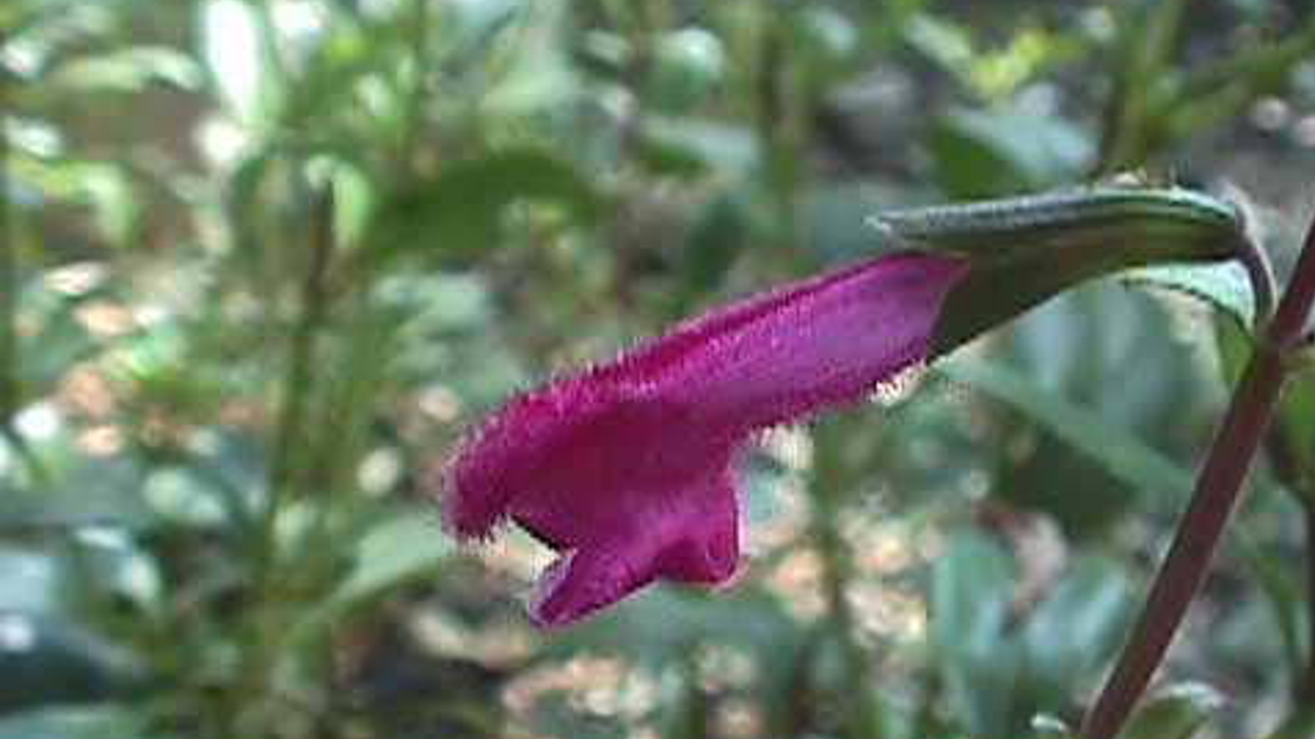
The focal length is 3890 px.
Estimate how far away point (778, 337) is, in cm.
17.2
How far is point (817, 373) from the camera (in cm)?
17.1
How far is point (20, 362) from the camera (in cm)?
25.6
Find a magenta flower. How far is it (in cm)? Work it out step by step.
Location: (682, 431)
Edge pixels: (461, 536), (957, 260)
Size in the image = √((957 − 461)² + (536 − 260)²) = 568 px
Real size ≈ 2.5 cm
Distance from the camera = focal length × real size ÷ size in the image = 3890 × 2.5 ÷ 568 = 17.1 cm
